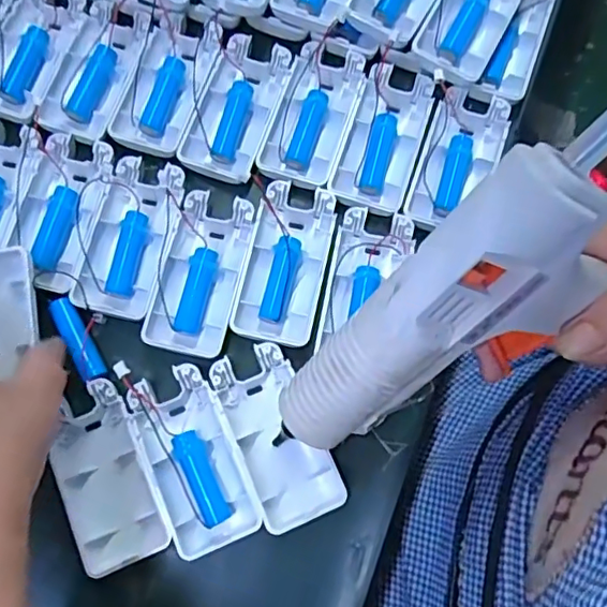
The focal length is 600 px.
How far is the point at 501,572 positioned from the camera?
33.8 centimetres

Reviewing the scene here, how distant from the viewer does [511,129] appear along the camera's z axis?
1.206 feet

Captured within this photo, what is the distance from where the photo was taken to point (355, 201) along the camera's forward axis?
34.9 centimetres

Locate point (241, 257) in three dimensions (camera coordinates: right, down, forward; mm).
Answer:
(-35, -25, 335)

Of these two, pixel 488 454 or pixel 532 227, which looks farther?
pixel 488 454

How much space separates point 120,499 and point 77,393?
62 mm

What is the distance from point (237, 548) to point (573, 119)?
1171mm

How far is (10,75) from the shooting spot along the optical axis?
0.362 m

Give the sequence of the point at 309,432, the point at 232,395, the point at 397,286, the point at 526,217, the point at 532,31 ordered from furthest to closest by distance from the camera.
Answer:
the point at 532,31 → the point at 232,395 → the point at 309,432 → the point at 397,286 → the point at 526,217

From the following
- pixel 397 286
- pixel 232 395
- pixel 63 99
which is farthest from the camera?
pixel 63 99

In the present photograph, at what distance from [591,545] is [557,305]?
0.318ft

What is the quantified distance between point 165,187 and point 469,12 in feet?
0.699

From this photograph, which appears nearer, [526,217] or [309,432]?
[526,217]

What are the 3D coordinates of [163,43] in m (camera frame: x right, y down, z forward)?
(-0.088, -0.163, 0.379)

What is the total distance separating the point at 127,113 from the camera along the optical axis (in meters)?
0.361

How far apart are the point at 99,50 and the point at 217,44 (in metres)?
0.071

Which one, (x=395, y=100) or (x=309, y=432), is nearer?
(x=309, y=432)

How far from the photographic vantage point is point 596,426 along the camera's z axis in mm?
298

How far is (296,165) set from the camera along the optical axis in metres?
0.355

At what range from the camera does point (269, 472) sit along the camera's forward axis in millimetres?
312

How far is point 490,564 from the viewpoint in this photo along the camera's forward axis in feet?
1.161

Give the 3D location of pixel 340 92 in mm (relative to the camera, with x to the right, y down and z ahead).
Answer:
(23, -132, 380)

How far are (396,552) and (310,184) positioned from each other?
258 mm
